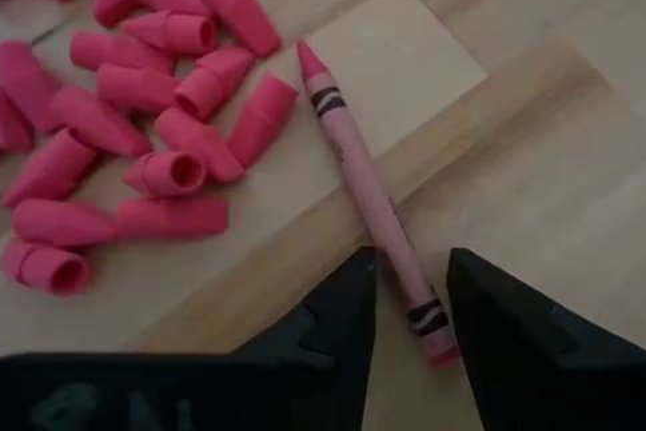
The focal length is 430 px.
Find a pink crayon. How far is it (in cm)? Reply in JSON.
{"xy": [367, 196], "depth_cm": 11.0}
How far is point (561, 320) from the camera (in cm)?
6.8
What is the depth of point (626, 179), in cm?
11.6
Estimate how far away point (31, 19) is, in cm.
11.9
